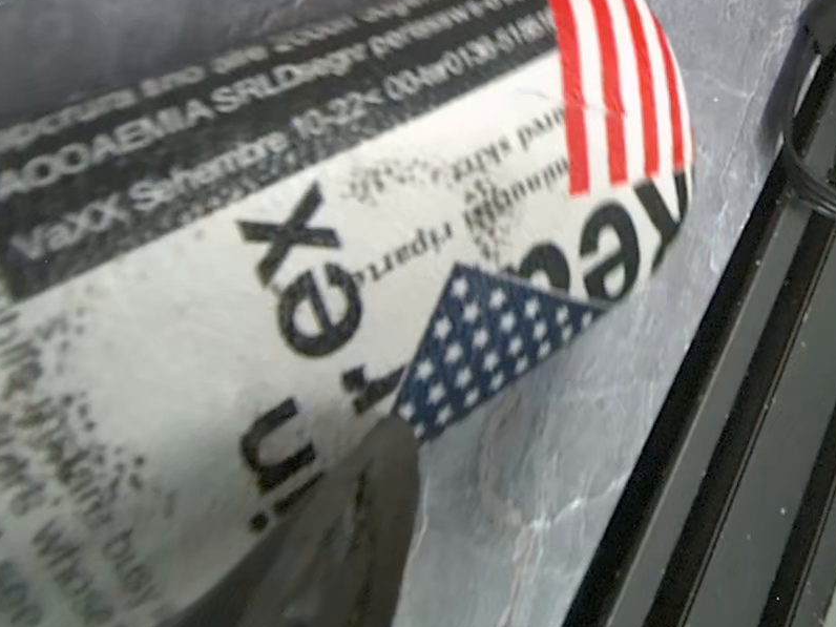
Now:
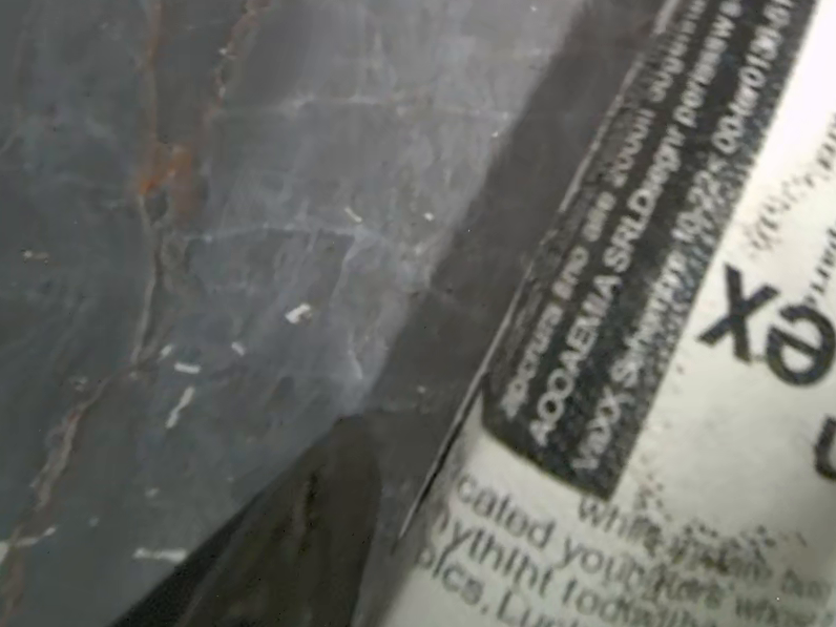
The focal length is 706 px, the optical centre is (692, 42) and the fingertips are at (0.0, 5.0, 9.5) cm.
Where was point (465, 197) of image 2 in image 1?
out of view
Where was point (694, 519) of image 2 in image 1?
[84, 392]
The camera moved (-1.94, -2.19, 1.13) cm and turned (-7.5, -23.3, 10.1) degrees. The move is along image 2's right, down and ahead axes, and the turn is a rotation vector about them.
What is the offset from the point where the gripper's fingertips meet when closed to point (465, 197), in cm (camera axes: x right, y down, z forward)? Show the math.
Same point in image 1: out of view, so can't triangulate
Estimated depth ≈ 12.0 cm
Right of the camera = (x - centre x) * depth / focal length = (465 - 692) * 12.0 / 706 = -3.9 cm
Down from the camera = (y - centre y) * depth / focal length = (197 - 42) * 12.0 / 706 = 2.6 cm
Offset = (right, down, depth) - fingertips = (-3.9, 2.6, 12.0) - (0.0, 5.0, 9.5) = (-3.9, -2.4, 2.5) cm
Would closing now pinch that exact spot? no
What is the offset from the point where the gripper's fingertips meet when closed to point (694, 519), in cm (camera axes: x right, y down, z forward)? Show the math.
Same point in image 1: (84, 392)
Lens distortion: small
With the camera's turn undone = (84, 392) rotated by (7.5, 23.3, -10.1) degrees = (530, 284)
Parallax in y = 284 - 519 = -235 px
Pixels from centre = 284 - 42 = 242 px
Depth = (focal length * move down - pixels from centre * move ahead) / parallax = (706 * (-2.19) - 242 * 1.13) / (-235) = (-1546.14 - 273.46) / (-235) = -1819.6 / (-235) = 7.7 cm
Right of the camera ≈ 0.0 cm
Down from the camera ≈ 4.9 cm
Offset = (right, down, depth) - fingertips = (0.0, 4.9, 7.7) - (0.0, 5.0, 9.5) = (0.0, -0.1, -1.8) cm
Would closing now pinch that exact spot? yes
